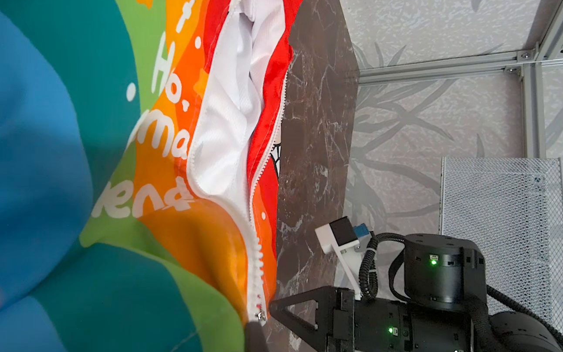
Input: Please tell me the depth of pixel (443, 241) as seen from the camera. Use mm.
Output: 332 mm
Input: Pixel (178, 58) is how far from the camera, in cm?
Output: 16.1 cm
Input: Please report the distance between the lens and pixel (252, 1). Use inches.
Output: 10.4 in
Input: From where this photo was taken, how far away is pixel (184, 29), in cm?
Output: 15.4 cm
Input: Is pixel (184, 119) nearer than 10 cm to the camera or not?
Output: No
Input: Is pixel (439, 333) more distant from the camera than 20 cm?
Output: Yes
